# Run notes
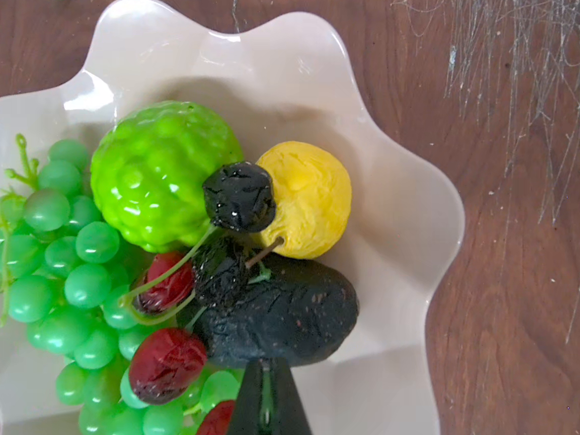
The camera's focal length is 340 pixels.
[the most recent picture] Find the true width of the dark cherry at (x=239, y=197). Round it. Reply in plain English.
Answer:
A gripper closing on the dark cherry at (x=239, y=197) needs an opening of about 0.03 m.
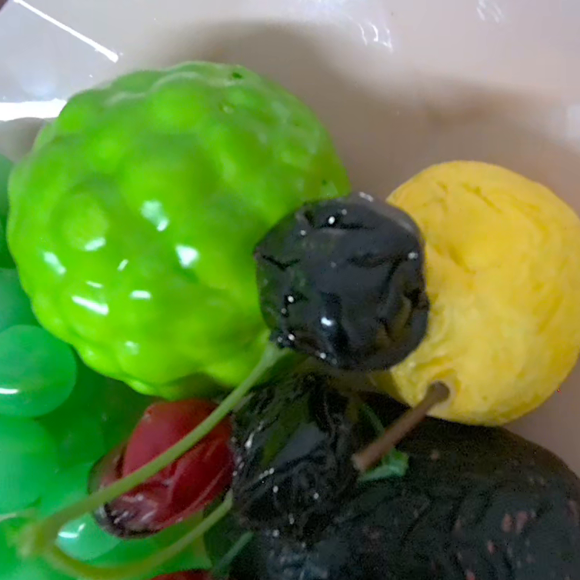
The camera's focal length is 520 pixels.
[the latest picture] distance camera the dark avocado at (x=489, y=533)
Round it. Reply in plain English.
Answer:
The range from the camera to the dark avocado at (x=489, y=533) is 0.10 m.
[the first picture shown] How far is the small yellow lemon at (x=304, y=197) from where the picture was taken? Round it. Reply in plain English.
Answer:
From where the picture was taken, the small yellow lemon at (x=304, y=197) is about 0.15 m away.
